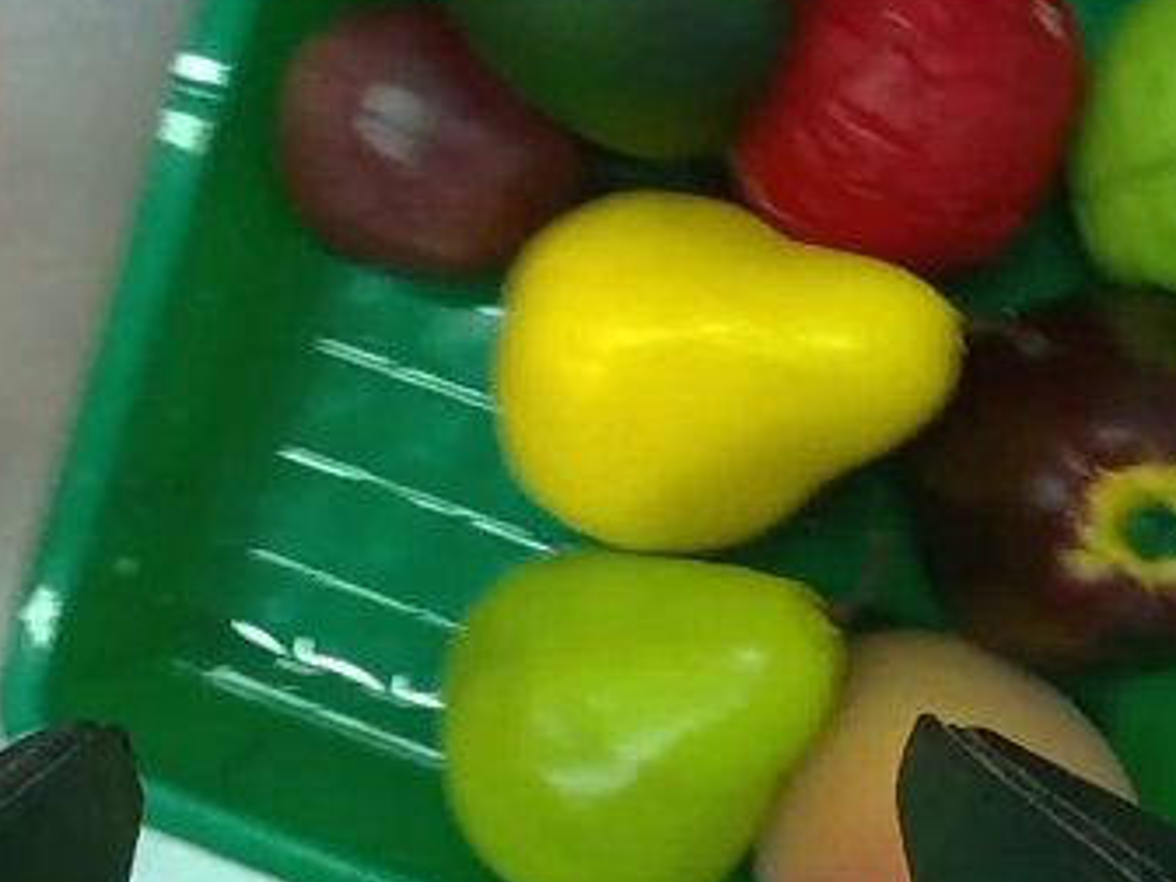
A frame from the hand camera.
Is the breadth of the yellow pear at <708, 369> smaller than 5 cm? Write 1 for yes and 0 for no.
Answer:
0
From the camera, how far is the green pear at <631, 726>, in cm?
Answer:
24.8
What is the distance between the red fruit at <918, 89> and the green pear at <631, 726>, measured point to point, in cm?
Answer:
12.3
